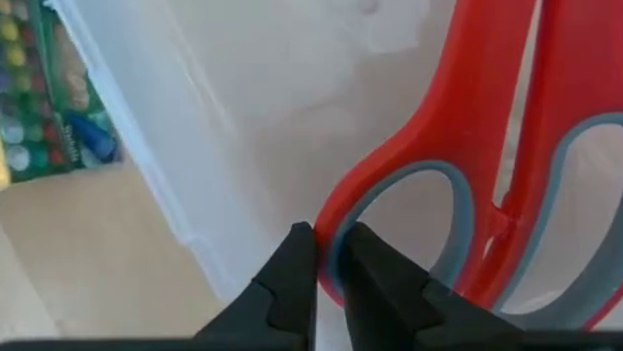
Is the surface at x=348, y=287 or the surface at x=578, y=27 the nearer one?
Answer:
The surface at x=578, y=27.
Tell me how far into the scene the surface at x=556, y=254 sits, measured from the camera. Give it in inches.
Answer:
5.0 inches.
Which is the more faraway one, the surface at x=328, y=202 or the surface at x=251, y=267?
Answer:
The surface at x=251, y=267.
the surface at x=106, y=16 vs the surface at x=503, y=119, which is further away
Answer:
The surface at x=106, y=16.
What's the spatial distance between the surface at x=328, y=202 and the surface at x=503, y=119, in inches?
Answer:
1.5 inches.
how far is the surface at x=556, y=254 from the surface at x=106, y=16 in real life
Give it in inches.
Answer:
6.2 inches.
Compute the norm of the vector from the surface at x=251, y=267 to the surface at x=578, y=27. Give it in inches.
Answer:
4.3 inches.
